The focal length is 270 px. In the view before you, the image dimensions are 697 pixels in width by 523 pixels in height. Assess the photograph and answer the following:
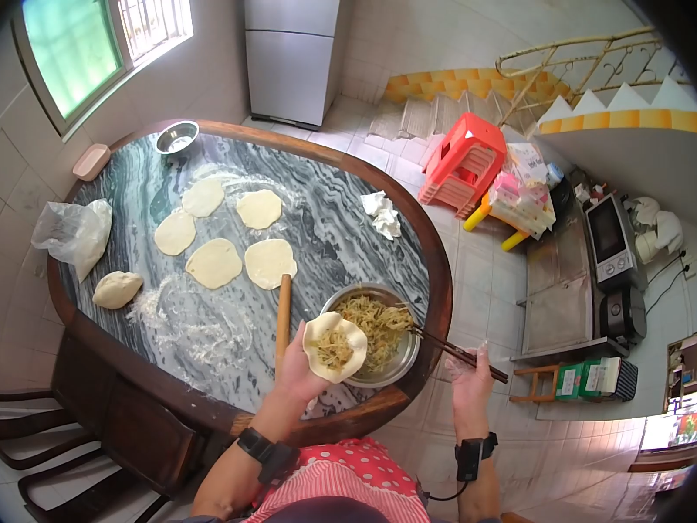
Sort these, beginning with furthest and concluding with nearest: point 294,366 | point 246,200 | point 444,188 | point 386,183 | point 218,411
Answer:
1. point 444,188
2. point 386,183
3. point 246,200
4. point 218,411
5. point 294,366

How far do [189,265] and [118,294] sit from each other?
8.03 inches

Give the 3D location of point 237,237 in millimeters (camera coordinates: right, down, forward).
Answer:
(-267, -62, 609)

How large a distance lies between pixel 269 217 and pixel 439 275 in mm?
461

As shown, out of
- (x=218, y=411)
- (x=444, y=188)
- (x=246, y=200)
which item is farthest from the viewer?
(x=444, y=188)

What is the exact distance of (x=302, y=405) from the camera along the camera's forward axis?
35.2 centimetres

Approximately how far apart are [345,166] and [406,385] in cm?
61.4

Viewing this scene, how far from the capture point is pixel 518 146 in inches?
52.49

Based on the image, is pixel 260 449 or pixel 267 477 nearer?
pixel 267 477

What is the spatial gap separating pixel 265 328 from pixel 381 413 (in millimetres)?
314

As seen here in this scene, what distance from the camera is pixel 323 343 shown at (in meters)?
0.418

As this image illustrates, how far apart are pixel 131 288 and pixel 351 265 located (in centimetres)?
54.7

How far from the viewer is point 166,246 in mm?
563

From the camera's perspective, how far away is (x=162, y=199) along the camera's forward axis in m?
0.619

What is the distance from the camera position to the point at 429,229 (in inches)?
28.91

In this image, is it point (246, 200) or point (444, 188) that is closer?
point (246, 200)

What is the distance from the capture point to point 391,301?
603mm

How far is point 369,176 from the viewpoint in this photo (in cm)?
76.2

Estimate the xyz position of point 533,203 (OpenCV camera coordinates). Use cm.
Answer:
(113.0, -36.8, 132.8)

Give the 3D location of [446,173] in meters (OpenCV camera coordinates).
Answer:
(0.620, -0.559, 1.557)

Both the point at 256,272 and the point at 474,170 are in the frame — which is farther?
the point at 474,170

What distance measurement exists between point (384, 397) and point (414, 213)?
49.2 centimetres

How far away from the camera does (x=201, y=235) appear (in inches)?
23.51
